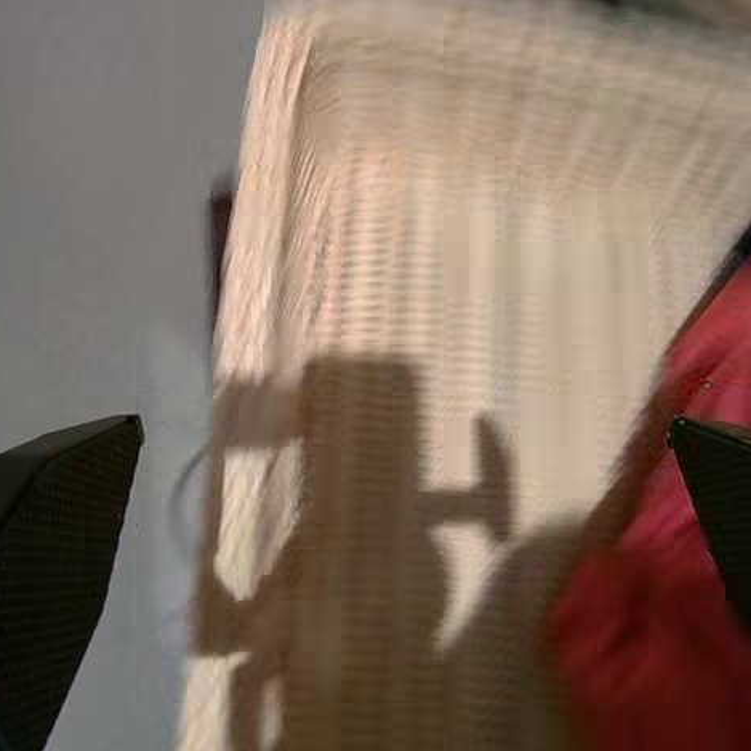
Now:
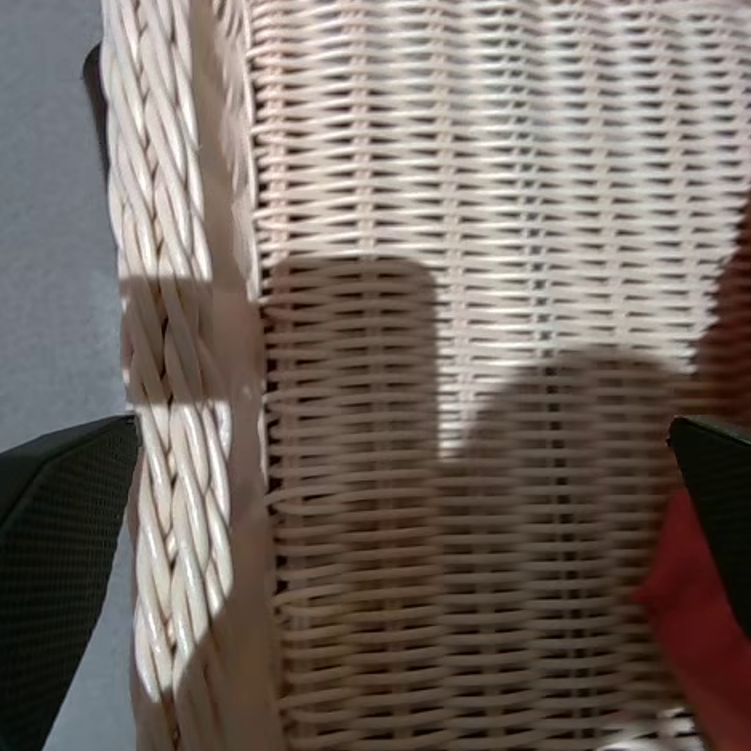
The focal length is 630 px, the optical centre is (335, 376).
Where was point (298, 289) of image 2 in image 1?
[332, 378]
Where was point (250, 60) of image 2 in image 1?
[325, 222]
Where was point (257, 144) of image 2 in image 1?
[320, 277]
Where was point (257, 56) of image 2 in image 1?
[330, 221]
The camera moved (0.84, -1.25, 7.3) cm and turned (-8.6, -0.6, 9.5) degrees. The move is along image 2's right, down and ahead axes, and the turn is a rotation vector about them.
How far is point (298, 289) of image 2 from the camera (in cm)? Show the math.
Same point in image 1: (332, 378)
Lens distortion: small
Without the rotation = (332, 378) rotated by (8.6, 0.6, -9.5) degrees = (331, 283)
Disparity in x = 331 - 298 = 33 px
Pixels from centre = 331 - 335 = -4 px
Depth = (focal length · move right - pixels from centre · move ahead) / disparity = (630 · 0.84 - (-4) · 7.3) / 33 = (529.2 - (-29.2)) / 33 = 558.4 / 33 = 16.9 cm
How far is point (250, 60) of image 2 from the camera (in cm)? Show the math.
Same point in image 1: (325, 222)
Lens distortion: small
Without the rotation = (325, 222) rotated by (8.6, 0.6, -9.5) degrees = (297, 121)
Disparity in y = 121 - 60 = 61 px
Pixels from centre = 121 - 376 = -255 px
Depth = (focal length · move down - pixels from centre · move ahead) / disparity = (630 · (-1.25) - (-255) · 7.3) / 61 = (-787.5 - (-1861.5)) / 61 = 1074 / 61 = 17.6 cm
